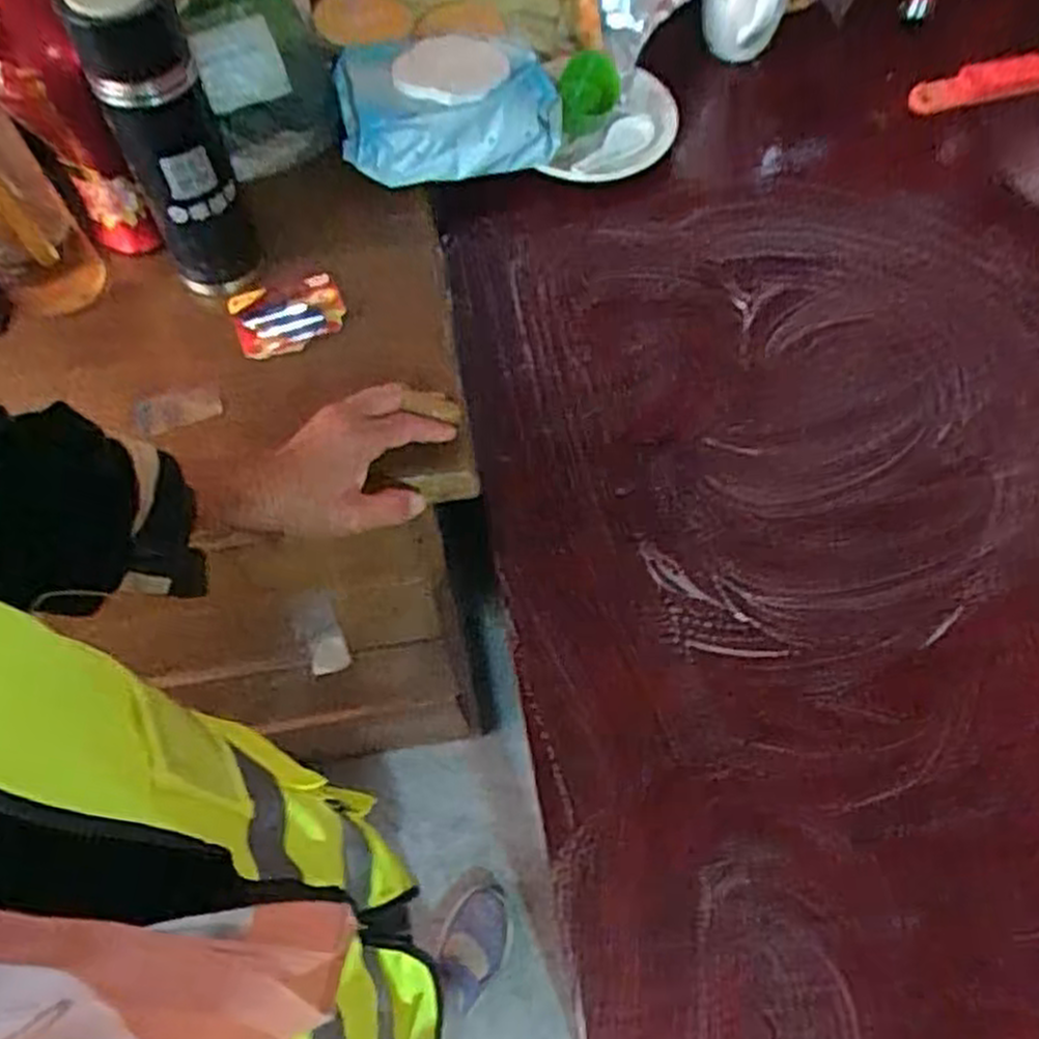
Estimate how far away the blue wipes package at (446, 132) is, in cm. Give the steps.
Opposite edges: (340, 119), (559, 97)
Real span ≈ 18.3 cm
Span in the image = √((559 − 340)² + (119 − 97)²) = 220 px
Focal length ≈ 830 px
Depth = focal length × real span ÷ span in the image = 830 × 18.3 ÷ 220 = 69.0 cm
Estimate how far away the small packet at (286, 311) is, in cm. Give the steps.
Opposite edges: (235, 333), (342, 297)
Real span ≈ 8.6 cm
Span in the image = √((342 − 235)² + (333 − 297)²) = 113 px
Depth = focal length × real span ÷ span in the image = 830 × 8.6 ÷ 113 = 63.2 cm
